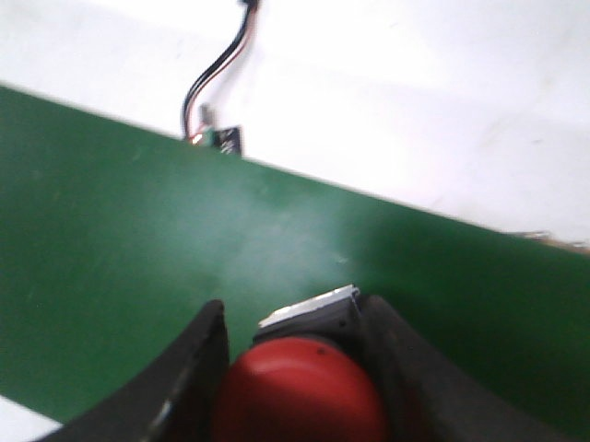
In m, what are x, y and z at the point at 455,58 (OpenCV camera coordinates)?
(0.096, -0.089, 0.269)

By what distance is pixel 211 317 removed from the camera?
100 millimetres

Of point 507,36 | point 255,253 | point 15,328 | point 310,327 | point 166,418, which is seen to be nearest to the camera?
point 166,418

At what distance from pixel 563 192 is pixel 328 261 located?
0.141 meters

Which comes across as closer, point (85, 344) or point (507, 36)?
point (85, 344)

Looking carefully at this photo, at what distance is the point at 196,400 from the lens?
81 millimetres

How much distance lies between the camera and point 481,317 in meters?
0.192

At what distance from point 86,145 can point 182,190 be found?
0.187ft

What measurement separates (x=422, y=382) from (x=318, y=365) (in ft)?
0.075

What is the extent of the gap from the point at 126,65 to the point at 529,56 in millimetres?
250

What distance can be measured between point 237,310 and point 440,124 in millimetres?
157

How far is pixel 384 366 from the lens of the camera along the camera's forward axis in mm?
92

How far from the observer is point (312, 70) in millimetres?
283

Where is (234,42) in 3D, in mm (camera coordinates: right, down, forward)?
(-37, -107, 290)

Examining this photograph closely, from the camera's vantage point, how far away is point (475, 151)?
0.852 ft

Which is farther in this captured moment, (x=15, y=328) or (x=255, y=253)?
(x=15, y=328)

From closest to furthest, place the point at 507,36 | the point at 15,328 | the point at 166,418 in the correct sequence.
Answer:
the point at 166,418, the point at 15,328, the point at 507,36

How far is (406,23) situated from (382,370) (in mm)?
238

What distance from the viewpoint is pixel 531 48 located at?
10.29 inches

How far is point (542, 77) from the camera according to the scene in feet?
0.849

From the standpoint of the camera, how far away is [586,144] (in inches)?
9.85

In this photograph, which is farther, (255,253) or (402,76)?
(402,76)

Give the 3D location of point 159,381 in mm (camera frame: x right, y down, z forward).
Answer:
(-22, 29, 77)
